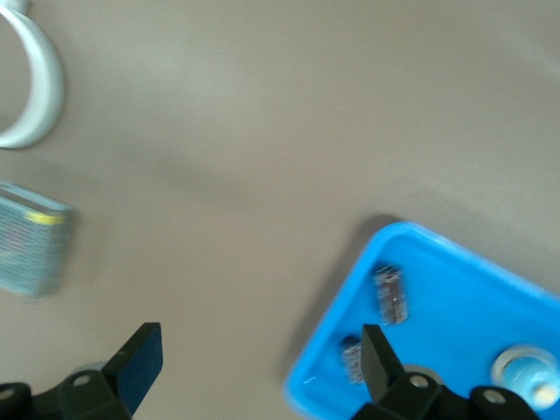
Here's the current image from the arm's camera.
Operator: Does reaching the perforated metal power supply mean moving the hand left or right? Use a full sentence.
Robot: In the photo, the perforated metal power supply is found to the left of the gripper.
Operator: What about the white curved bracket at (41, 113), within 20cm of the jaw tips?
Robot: no
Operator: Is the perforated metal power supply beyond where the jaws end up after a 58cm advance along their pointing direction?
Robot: no
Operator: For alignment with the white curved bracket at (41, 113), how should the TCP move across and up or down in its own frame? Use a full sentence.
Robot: To line the gripper up with the white curved bracket at (41, 113) in its own frame, it should move 26.9cm left and 15.8cm up.
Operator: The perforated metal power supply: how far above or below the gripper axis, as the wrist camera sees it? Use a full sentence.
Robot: To bring the jaws onto the perforated metal power supply vertically in the wrist view, the gripper should travel 3.1cm up.
